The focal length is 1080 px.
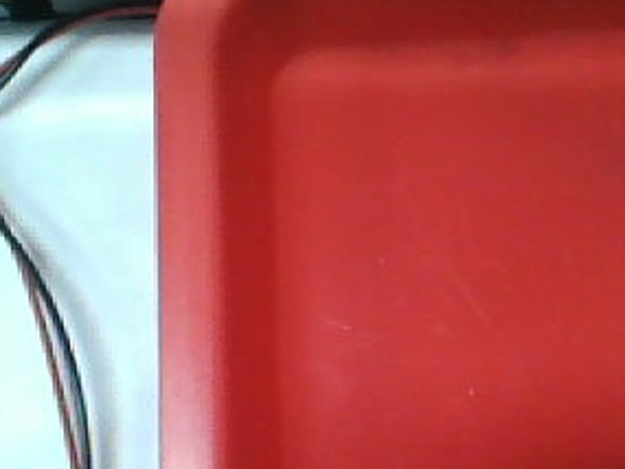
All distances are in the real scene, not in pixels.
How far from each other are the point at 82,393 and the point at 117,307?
2.2 centimetres

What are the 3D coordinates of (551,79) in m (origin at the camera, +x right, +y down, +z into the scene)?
(0.058, -0.037, 0.267)

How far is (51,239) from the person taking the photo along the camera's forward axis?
0.267 meters

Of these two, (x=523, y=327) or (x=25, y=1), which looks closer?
(x=523, y=327)

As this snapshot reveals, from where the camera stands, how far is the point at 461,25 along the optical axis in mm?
259

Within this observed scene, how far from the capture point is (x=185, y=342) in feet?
0.713

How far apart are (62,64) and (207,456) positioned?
0.121 m

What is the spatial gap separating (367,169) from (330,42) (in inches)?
1.23

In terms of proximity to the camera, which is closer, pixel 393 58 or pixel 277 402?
pixel 277 402

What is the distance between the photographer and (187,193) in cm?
22.7

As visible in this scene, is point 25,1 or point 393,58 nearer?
point 393,58

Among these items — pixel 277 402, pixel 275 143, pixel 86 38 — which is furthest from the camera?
pixel 86 38

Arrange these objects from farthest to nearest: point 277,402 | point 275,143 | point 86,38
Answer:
point 86,38
point 275,143
point 277,402

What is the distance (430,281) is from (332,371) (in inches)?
1.25

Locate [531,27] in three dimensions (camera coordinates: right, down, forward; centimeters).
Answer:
(5.2, -4.8, 26.0)

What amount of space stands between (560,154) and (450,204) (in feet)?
0.096

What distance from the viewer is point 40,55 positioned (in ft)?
0.926

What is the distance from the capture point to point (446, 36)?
0.860 feet

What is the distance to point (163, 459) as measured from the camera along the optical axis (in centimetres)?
21.1

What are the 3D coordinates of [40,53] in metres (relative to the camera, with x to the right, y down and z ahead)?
(-0.070, -0.046, 0.283)

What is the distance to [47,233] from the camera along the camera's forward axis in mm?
267

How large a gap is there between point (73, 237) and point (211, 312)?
6.3 centimetres

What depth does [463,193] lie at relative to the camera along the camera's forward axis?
0.260m
